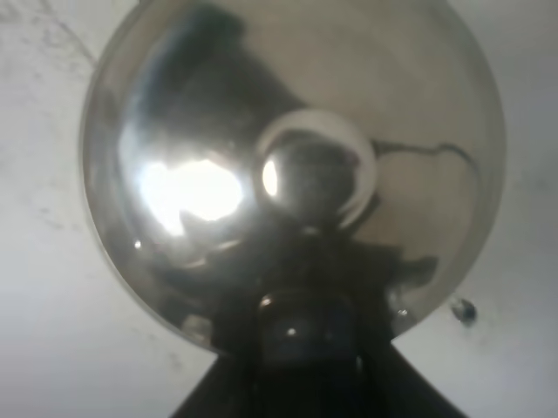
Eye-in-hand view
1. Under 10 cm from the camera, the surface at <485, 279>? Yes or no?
No
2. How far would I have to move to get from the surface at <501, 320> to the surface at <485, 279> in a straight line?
Around 1.9 cm
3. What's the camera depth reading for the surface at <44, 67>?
Around 20.6 cm
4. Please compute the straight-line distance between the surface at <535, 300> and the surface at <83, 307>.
Around 18.8 cm
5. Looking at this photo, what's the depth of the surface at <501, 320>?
Around 22.5 cm
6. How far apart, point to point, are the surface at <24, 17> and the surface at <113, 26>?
Around 3.4 cm
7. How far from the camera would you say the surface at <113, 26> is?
Around 20.6 cm
